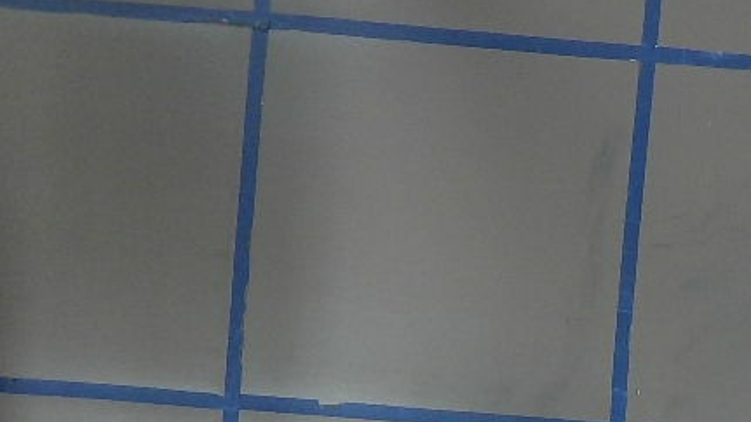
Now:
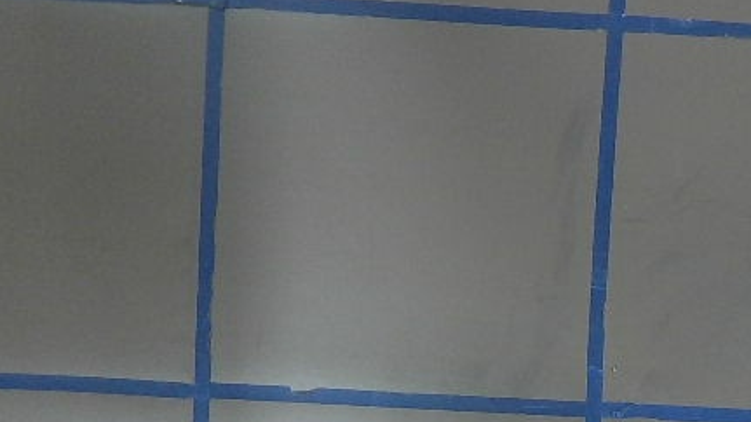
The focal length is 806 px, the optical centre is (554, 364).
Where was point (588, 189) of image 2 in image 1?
[617, 214]
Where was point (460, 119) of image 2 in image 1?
[494, 143]
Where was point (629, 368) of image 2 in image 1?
[653, 391]
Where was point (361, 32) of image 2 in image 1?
[400, 56]
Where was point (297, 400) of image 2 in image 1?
[325, 413]
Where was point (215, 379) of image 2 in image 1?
[245, 391]
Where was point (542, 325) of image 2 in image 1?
[569, 346]
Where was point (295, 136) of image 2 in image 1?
[332, 155]
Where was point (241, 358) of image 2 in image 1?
[271, 371]
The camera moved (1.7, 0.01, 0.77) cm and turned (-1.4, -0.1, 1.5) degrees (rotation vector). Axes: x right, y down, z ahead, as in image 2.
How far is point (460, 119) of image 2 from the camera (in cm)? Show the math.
In image 1: (494, 143)
Lens distortion: small
Without the rotation = (494, 143) rotated by (1.4, 0.1, -1.5) degrees = (489, 123)
Parallax in x = 489 - 460 = 29 px
Pixels from centre = 489 - 554 = -65 px
Depth = (focal length × move right - pixels from centre × move ahead) / parallax = (806 × 1.7 - (-65) × 0.77) / 29 = (1370.2 - (-50.05)) / 29 = 1420.25 / 29 = 49.0 cm
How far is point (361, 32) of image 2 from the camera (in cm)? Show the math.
In image 1: (400, 56)
Lens distortion: small
Without the rotation = (400, 56) rotated by (1.4, 0.1, -1.5) degrees = (392, 38)
Parallax in x = 392 - 361 = 31 px
Pixels from centre = 392 - 554 = -162 px
Depth = (focal length × move right - pixels from centre × move ahead) / parallax = (806 × 1.7 - (-162) × 0.77) / 31 = (1370.2 - (-124.74)) / 31 = 1494.94 / 31 = 48.2 cm
